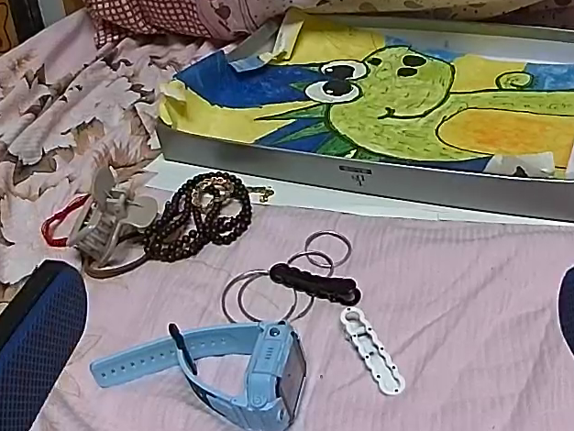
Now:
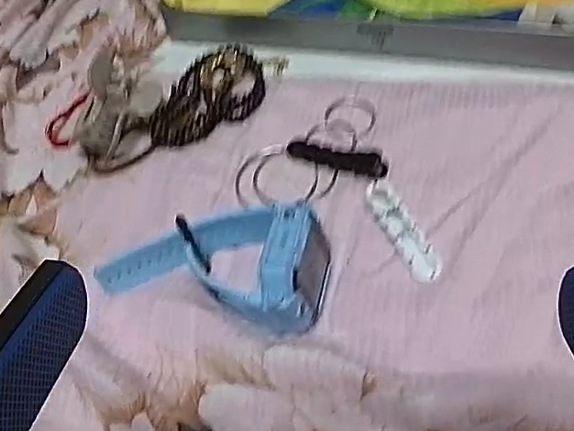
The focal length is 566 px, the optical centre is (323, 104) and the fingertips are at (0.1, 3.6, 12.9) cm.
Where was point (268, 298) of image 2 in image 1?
[252, 401]
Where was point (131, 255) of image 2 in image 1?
[125, 355]
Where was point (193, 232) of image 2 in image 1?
[183, 339]
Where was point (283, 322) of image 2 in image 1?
[264, 423]
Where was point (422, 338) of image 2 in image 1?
out of view
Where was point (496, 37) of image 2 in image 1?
[465, 179]
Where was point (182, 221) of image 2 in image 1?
[173, 328]
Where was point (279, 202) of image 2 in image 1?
[262, 320]
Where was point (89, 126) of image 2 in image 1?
[87, 232]
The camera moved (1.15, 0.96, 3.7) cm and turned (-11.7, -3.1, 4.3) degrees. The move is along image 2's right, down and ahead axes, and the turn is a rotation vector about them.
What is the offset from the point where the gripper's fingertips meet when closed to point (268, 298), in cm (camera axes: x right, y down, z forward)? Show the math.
In image 1: (252, 401)
Lens distortion: noticeable, but triangulation still works here
Without the rotation = (252, 401) rotated by (11.7, 3.1, -4.3) degrees = (304, 268)
Parallax in x = 304 − 268 = 36 px
Pixels from centre = 304 − 323 = -19 px
Depth = (focal length × move right − pixels from centre × move ahead) / parallax = (566 × 1.15 − (-19) × 3.7) / 36 = (650.9 − (-70.3)) / 36 = 721.2 / 36 = 20.0 cm
Right of the camera ≈ -2.0 cm
Down from the camera ≈ 7.2 cm
From the fingertips = (right, down, depth) − fingertips = (-2.0, 7.2, 20.0) − (0.1, 3.6, 12.9) = (-2.1, 3.6, 7.1) cm
Is that point where the fingertips would close? no
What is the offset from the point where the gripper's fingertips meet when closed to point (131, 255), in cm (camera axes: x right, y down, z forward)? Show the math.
In image 1: (125, 355)
Lens distortion: too large to triangulate
Estimated depth ≈ 25.2 cm
Right of the camera ≈ -9.1 cm
Down from the camera ≈ 7.2 cm
From the fingertips = (right, down, depth) − fingertips = (-9.1, 7.2, 25.2) − (0.1, 3.6, 12.9) = (-9.2, 3.6, 12.3) cm
Is that point where the fingertips would close? no
